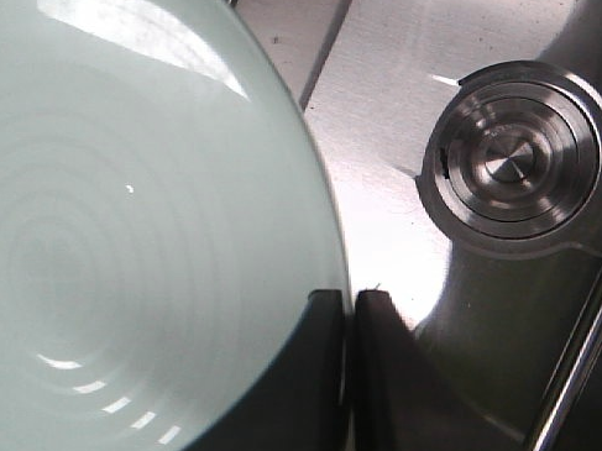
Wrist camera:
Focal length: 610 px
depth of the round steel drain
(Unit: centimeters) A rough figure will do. approx. 42 cm
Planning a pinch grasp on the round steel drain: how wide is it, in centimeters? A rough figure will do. approx. 11 cm
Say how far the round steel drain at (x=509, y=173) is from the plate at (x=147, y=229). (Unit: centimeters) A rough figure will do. approx. 32 cm
